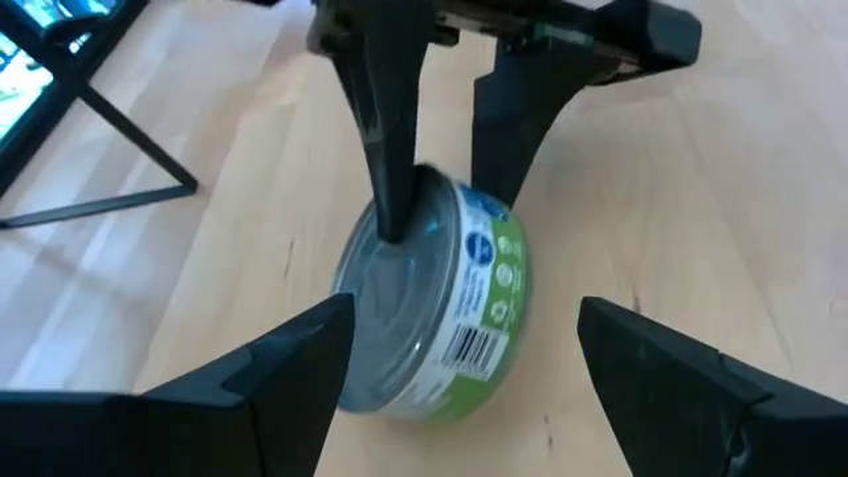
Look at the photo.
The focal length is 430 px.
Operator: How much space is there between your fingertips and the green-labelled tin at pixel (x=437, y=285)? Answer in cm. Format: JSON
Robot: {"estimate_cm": 1.5}
